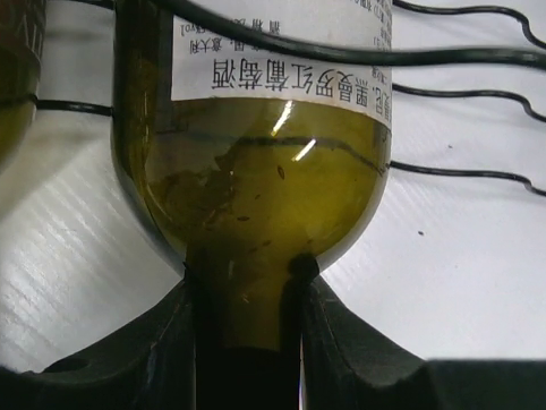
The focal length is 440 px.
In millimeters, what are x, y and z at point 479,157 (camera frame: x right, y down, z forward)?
(107, -24, 229)

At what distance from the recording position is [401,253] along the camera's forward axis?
210 mm

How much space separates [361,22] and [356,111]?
0.067ft

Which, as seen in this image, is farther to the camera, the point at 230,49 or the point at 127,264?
the point at 127,264

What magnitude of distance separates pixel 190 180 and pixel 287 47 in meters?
0.035

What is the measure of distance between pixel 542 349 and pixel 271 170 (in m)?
0.222

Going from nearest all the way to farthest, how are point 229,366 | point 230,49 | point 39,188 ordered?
point 230,49 < point 229,366 < point 39,188

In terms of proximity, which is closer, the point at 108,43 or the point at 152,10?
the point at 152,10

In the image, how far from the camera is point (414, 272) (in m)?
0.212

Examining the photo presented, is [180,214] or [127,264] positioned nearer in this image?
[180,214]

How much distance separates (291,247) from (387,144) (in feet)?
0.123

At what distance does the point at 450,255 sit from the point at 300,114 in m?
0.155

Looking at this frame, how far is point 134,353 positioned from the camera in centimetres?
8.0

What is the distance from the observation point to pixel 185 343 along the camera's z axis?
102mm

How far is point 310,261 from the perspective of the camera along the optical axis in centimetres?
11.3

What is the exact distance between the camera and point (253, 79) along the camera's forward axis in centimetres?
9.3

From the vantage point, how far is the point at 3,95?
110 mm

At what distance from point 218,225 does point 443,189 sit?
0.152 m

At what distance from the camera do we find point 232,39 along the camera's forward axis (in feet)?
0.294

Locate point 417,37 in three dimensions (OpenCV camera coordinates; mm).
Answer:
(70, -81, 218)

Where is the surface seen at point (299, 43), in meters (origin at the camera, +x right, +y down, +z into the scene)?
(0.005, -0.033, 0.092)

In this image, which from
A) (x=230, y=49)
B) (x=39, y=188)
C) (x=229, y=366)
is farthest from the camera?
(x=39, y=188)

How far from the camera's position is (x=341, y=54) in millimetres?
92
